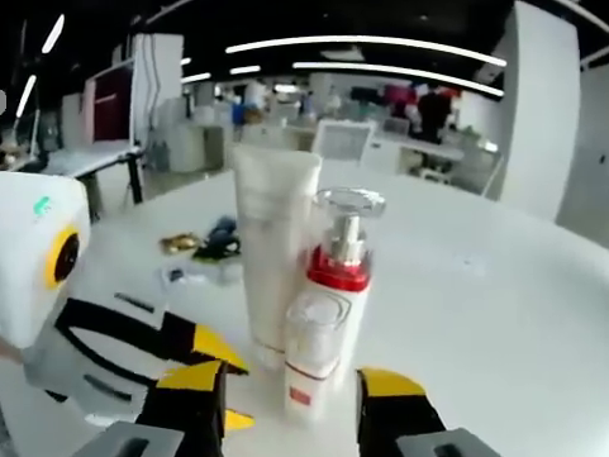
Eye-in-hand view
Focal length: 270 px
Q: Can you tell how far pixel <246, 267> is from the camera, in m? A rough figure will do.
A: 0.19 m
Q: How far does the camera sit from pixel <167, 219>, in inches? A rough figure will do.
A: 20 in
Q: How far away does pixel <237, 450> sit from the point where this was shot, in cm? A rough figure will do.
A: 14 cm
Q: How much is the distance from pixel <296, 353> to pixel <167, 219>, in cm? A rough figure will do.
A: 47 cm
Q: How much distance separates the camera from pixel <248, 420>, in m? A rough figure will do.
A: 0.13 m
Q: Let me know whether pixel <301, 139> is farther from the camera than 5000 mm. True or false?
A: false
